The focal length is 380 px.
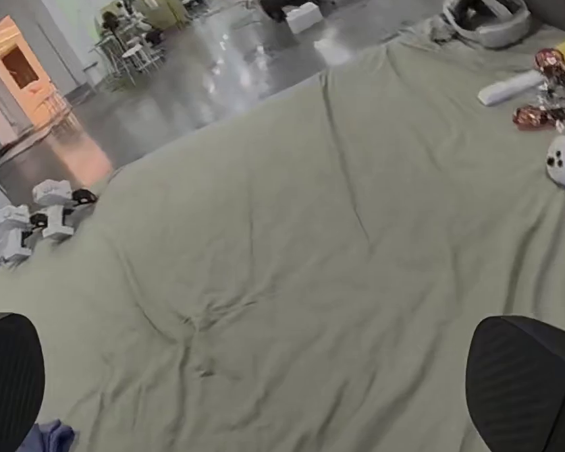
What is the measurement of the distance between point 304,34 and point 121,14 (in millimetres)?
4416

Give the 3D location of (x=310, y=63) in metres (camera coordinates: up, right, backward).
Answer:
(1.175, 0.216, -2.626)

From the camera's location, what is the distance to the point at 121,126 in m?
3.76

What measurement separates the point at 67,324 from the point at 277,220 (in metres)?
0.52

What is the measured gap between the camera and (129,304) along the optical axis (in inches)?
28.54

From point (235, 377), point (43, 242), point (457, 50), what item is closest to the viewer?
point (235, 377)

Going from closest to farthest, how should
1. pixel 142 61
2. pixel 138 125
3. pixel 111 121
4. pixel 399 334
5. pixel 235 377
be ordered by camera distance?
pixel 399 334
pixel 235 377
pixel 138 125
pixel 111 121
pixel 142 61

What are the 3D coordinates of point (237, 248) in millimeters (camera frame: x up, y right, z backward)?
(-43, -83, -715)

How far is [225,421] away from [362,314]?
0.23m

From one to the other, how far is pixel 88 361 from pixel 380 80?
3.062 feet

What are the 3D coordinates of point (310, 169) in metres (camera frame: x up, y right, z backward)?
(0.116, 0.058, -0.796)

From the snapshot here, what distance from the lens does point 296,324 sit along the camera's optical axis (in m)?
0.54

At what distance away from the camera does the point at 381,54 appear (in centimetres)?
103.1

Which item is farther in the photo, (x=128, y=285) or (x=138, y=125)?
(x=138, y=125)

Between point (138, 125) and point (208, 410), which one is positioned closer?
point (208, 410)

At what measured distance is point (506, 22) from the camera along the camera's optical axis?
726 millimetres

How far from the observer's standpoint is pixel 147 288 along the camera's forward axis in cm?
74.0

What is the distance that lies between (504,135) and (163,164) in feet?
3.15

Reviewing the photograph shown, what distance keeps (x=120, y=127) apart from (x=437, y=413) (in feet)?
13.46

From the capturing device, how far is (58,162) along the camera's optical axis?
3.90 metres

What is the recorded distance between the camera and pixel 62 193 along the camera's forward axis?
1.10 metres

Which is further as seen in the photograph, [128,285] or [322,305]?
[128,285]

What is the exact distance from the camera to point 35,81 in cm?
608.4
